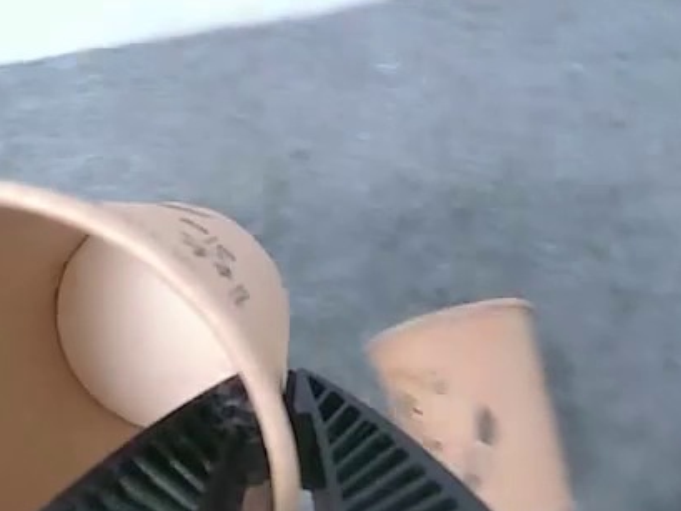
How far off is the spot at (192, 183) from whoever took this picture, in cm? Maybe 42 cm.
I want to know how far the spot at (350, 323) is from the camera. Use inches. 15 in or so.
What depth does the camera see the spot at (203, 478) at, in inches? Depth: 4 in.
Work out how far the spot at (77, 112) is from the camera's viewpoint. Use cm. Roughly 45 cm from the viewpoint.
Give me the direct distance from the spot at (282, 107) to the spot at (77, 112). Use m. Around 0.13 m, point to point.
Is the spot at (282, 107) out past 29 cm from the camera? Yes.
